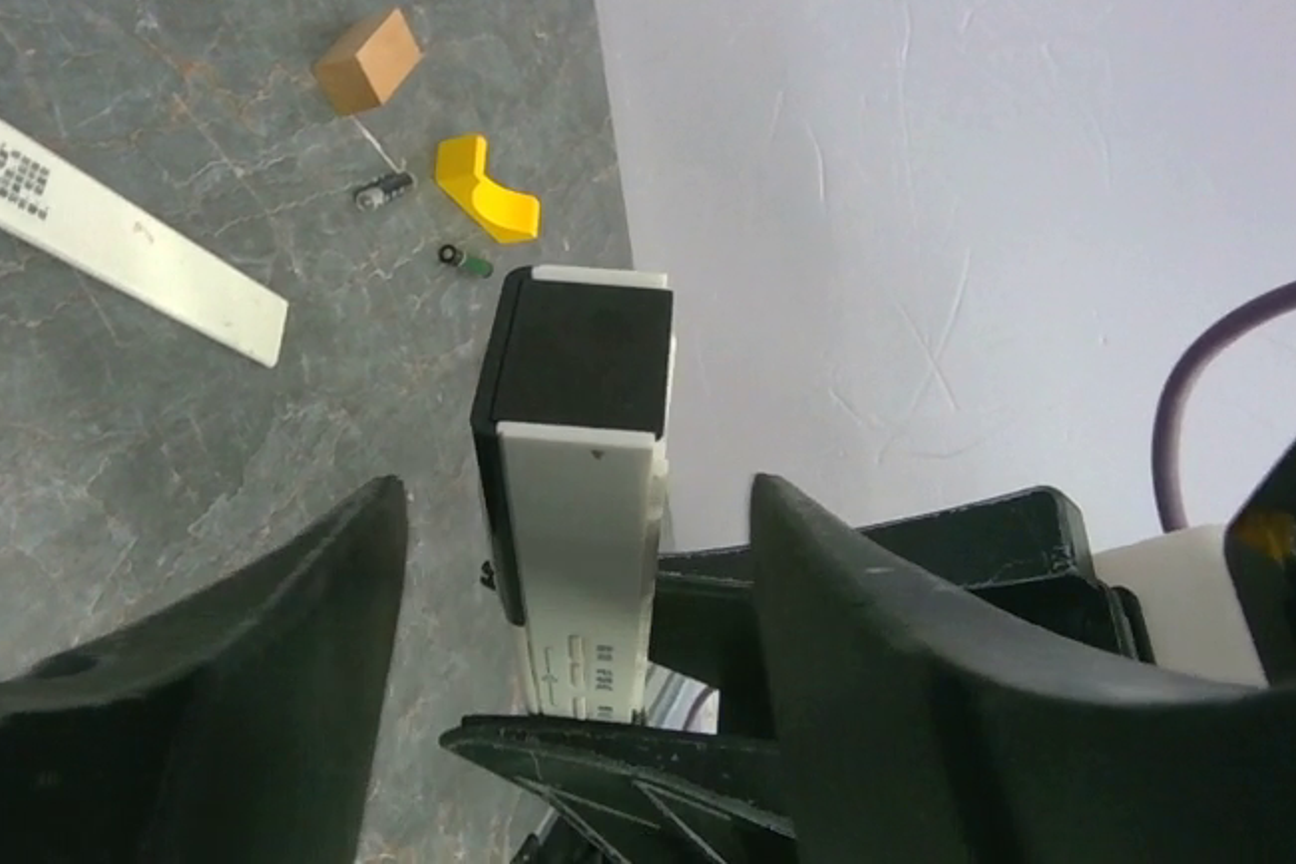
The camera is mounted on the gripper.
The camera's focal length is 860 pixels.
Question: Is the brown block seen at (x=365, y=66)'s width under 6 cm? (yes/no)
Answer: yes

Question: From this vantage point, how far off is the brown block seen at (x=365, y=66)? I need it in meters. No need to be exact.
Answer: 0.37 m

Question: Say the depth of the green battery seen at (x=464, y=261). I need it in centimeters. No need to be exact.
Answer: 47 cm

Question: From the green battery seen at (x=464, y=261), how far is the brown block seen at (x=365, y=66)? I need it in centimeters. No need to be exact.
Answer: 12 cm

